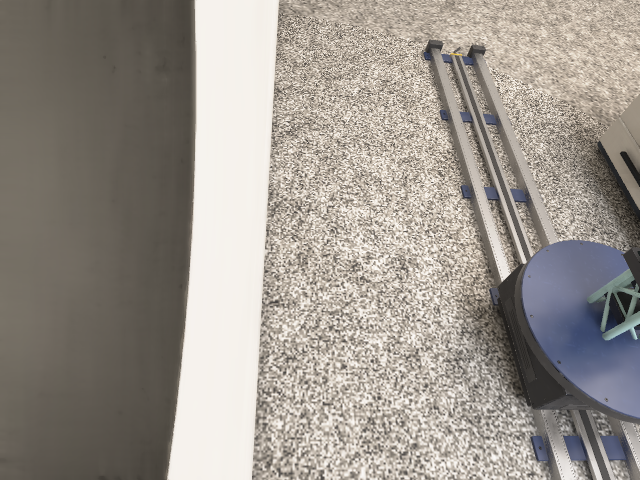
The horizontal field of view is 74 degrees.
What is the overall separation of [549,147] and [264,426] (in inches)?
64.82

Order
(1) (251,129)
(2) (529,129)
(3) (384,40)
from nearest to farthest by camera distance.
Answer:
(1) (251,129), (2) (529,129), (3) (384,40)

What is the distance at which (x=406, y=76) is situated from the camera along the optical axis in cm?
202.3

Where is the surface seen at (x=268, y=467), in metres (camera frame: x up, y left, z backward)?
(-0.549, 0.124, -1.026)

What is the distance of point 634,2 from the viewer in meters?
2.867

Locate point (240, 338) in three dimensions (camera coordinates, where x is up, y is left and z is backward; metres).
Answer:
(-0.016, 0.013, -0.070)

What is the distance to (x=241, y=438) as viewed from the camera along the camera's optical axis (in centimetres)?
10.2

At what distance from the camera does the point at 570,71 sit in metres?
2.250

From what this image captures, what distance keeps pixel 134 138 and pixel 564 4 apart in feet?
10.787

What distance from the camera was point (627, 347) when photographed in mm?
1046

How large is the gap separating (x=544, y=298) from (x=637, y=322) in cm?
19.7

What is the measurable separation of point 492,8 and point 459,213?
5.532ft

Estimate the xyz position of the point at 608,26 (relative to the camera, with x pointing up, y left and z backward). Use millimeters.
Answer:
(1311, -1772, -2611)

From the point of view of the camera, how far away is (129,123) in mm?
249

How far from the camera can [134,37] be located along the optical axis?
9.83 inches

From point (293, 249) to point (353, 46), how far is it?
4.101ft

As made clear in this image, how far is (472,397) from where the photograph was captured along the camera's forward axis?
1.190m

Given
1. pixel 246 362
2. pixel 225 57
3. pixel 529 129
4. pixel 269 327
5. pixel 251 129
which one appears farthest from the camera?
pixel 529 129

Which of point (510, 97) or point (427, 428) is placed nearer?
point (427, 428)

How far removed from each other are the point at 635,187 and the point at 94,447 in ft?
6.120

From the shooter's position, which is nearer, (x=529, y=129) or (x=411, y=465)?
(x=411, y=465)

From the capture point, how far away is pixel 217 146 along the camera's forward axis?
0.026 m

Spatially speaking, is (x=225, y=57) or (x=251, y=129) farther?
(x=251, y=129)
